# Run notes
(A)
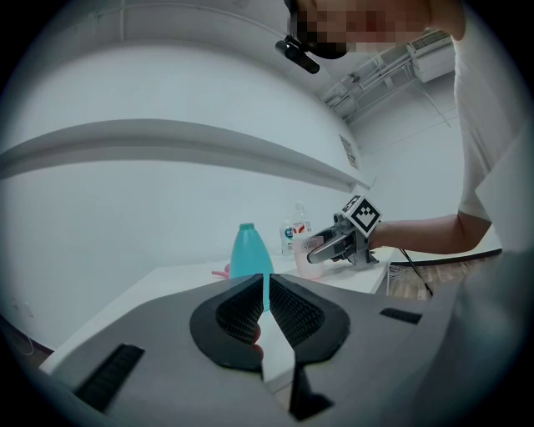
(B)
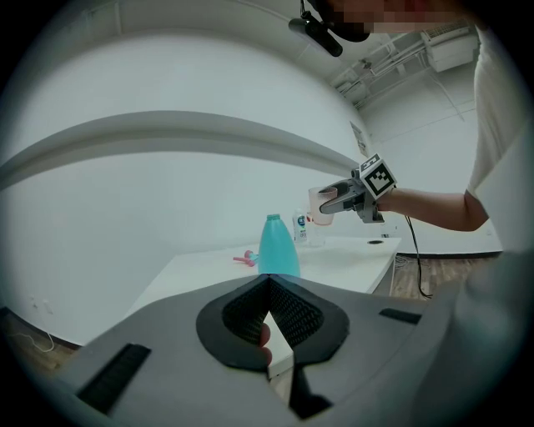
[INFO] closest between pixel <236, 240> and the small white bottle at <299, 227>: the small white bottle at <299, 227>
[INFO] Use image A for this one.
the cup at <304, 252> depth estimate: 26 cm
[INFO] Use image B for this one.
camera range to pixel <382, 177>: 20 cm
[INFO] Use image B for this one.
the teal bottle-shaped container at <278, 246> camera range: 19 cm
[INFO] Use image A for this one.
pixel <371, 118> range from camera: 168 cm
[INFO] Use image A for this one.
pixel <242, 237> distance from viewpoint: 18 cm
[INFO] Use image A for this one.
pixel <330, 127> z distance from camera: 148 cm
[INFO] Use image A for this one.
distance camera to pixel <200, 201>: 65 cm
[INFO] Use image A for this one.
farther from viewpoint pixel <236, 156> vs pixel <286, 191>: pixel <286, 191>
